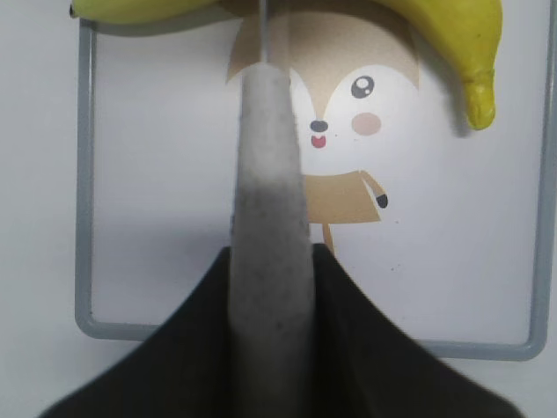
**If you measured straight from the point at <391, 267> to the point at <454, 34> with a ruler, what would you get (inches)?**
About 4.2 inches apart.

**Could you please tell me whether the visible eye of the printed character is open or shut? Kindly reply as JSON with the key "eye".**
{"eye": "open"}

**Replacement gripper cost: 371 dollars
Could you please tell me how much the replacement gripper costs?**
371 dollars

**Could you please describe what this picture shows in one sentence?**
A blurry grey gripper reaches over a light tray with a grey rim and a cartoon fox-like animal printed on it, with yellow banana visible along the top edge.

